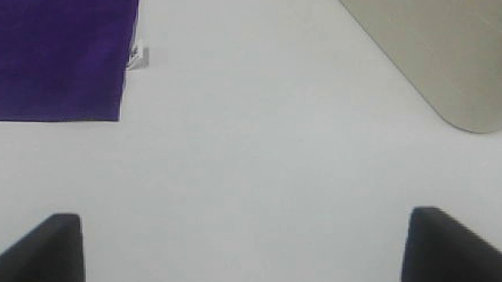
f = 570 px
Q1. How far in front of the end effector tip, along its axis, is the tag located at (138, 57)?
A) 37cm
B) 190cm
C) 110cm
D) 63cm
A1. A)

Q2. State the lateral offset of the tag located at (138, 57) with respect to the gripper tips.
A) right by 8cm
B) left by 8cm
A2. B)

